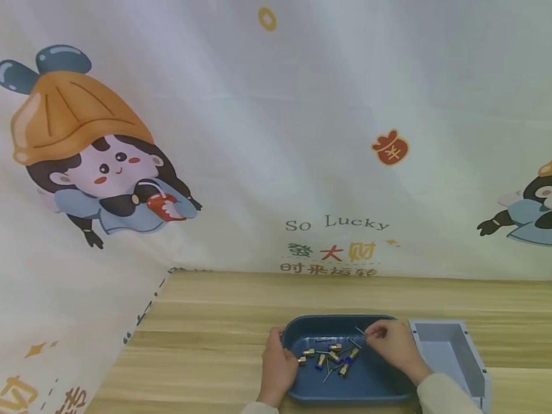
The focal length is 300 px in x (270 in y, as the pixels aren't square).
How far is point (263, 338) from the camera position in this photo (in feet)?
1.994

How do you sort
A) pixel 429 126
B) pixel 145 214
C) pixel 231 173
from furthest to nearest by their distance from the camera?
pixel 145 214, pixel 231 173, pixel 429 126

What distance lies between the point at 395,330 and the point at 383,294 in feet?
0.715

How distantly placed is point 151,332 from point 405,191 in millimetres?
612

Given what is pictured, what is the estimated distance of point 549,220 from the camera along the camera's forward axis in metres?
0.490

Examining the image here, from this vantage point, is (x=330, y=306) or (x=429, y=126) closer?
(x=429, y=126)

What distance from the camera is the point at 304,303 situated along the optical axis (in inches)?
26.71

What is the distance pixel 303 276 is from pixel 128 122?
53.6 centimetres

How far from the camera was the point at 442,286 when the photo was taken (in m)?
0.694

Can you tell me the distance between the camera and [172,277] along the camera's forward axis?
81.4cm

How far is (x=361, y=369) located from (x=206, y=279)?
43.8 cm

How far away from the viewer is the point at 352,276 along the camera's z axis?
2.474ft

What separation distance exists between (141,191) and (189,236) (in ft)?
0.502

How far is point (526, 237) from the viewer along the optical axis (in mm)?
546

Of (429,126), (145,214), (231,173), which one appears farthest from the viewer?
(145,214)

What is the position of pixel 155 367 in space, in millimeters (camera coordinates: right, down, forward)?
(-223, 338, 603)

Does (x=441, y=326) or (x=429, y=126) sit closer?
(x=429, y=126)

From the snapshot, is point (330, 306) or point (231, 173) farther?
point (330, 306)

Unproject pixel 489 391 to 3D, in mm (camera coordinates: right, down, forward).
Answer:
(343, 333, 438)

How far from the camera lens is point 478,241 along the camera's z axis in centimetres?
58.3

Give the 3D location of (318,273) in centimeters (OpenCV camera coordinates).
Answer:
(11.2, 19.3, 76.1)

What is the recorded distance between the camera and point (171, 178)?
0.582 metres

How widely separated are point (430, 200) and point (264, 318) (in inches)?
17.32
